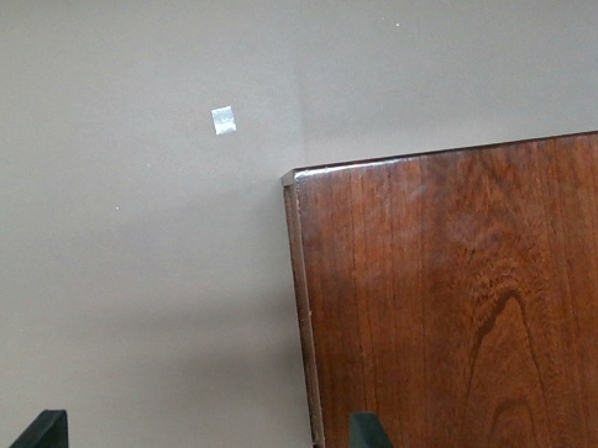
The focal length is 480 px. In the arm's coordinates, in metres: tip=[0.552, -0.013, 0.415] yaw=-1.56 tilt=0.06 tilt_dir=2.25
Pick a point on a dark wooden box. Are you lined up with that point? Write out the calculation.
Dark wooden box: pixel (471, 336)
Where the gripper would land: (247, 250)
Offset right in the image: about 0.181 m
Offset up in the image: about -0.041 m
Image right, in the arm's axes = (cos(yaw), sin(yaw)) = (cos(-1.56), sin(-1.56)) = (0.011, -1.000)
Image up, in the arm's axes = (-sin(yaw), cos(yaw)) = (1.000, 0.011)
Move = offset right * image right + offset up * image up = 0.181 * (0.011, -1.000) + (-0.041) * (1.000, 0.011) = (-0.039, -0.181) m
Target = tip + move = (0.552, -0.013) + (-0.039, -0.181) = (0.513, -0.194) m
Length of the move = sqrt((-0.039)^2 + (-0.181)^2) = 0.185 m
Lined up (within 0.02 m)? 0.185 >= 0.02, so no
